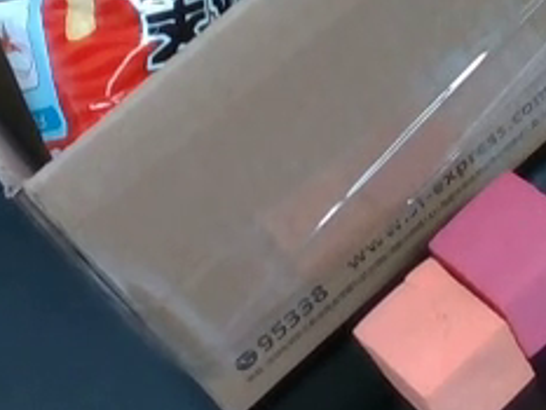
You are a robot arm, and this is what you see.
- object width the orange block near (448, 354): 5.0cm
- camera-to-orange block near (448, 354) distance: 44.0cm
